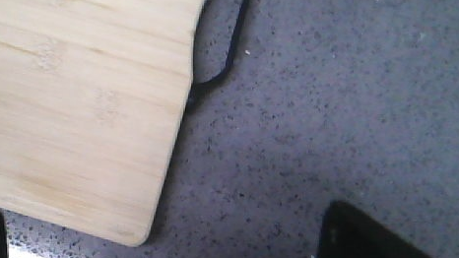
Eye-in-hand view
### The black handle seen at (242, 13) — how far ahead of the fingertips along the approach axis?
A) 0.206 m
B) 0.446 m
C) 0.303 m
A)

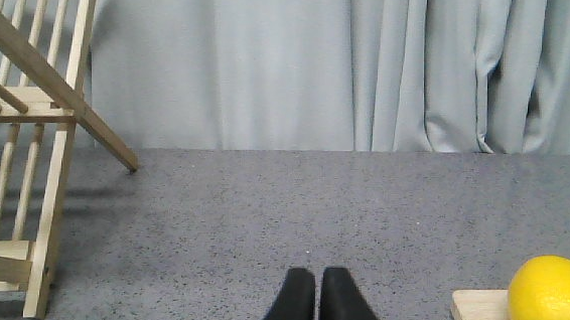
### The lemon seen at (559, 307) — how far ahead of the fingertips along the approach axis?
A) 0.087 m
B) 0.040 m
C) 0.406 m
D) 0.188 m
D)

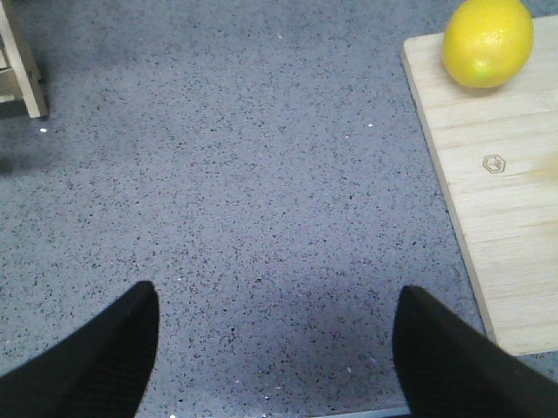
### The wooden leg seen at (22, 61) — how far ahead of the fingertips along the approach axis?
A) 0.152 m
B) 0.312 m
B)

